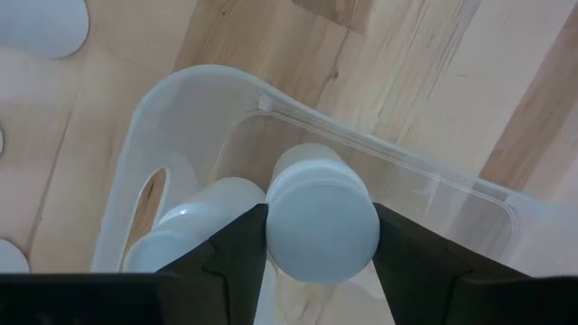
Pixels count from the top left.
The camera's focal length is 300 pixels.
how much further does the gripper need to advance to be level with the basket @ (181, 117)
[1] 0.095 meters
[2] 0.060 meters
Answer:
2
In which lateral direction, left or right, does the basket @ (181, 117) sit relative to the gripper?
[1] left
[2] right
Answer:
1
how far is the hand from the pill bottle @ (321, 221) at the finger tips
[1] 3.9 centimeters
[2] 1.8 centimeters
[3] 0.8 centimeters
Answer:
2
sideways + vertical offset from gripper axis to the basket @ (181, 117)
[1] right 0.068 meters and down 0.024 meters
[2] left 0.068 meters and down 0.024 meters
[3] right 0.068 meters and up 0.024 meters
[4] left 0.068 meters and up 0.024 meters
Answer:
4
